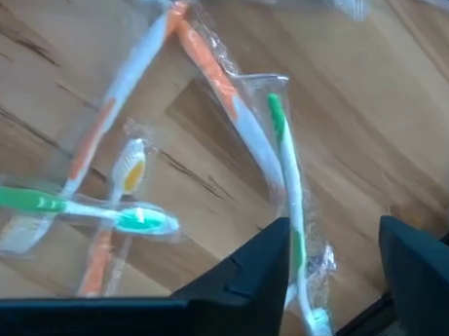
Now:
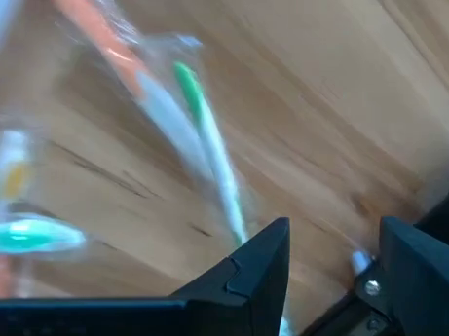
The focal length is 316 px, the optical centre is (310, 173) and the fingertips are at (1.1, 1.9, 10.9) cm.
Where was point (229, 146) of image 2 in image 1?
[297, 158]
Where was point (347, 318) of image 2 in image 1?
[381, 319]
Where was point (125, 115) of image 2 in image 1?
[218, 131]
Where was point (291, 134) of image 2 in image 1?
[344, 152]
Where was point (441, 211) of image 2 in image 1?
out of view
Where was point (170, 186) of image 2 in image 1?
[246, 189]
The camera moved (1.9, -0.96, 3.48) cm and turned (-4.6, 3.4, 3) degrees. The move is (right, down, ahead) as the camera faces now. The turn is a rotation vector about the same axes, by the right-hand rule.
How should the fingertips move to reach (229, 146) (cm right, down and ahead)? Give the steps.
Match in image 1: (297, 158)
Lens distortion: small
Without the rotation = (297, 158) rotated by (4.6, -3.4, -3) degrees = (277, 134)
Disparity in x = 277 − 229 = 48 px
Pixels from centre = 277 − 310 = -33 px
Depth = (focal length × move right − pixels from centre × move ahead) / disparity = (316 × 1.9 − (-33) × 3.48) / 48 = (600.4 − (-114.84)) / 48 = 715.24 / 48 = 14.9 cm
Right of the camera = (x − centre x) × depth / focal length = (229 − 310) × 14.9 / 316 = -3.8 cm
Down from the camera = (y − centre y) × depth / focal length = (146 − 173) × 14.9 / 316 = -1.3 cm
Offset = (right, down, depth) − fingertips = (-3.8, -1.3, 14.9) − (1.1, 1.9, 10.9) = (-4.9, -3.2, 4.0) cm
Is that point where the fingertips would close? no
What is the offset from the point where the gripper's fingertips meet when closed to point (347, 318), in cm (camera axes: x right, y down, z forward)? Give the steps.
Match in image 1: (381, 319)
Lens distortion: small
Without the rotation = (381, 319) rotated by (4.6, -3.4, -3) degrees = (366, 285)
Disparity in y = 285 − 318 = -33 px
Pixels from centre = 285 − 173 = 112 px
Depth = (focal length × move down − pixels from centre × move ahead) / disparity = (316 × (-0.96) − 112 × 3.48) / (-33) = (-303.36 − 389.76) / (-33) = -693.12 / (-33) = 21.0 cm
Right of the camera = (x − centre x) × depth / focal length = (347 − 310) × 21.0 / 316 = 2.5 cm
Down from the camera = (y − centre y) × depth / focal length = (318 − 173) × 21.0 / 316 = 9.6 cm
Offset = (right, down, depth) − fingertips = (2.5, 9.6, 21.0) − (1.1, 1.9, 10.9) = (1.4, 7.7, 10.1) cm
Is that point where the fingertips would close? no
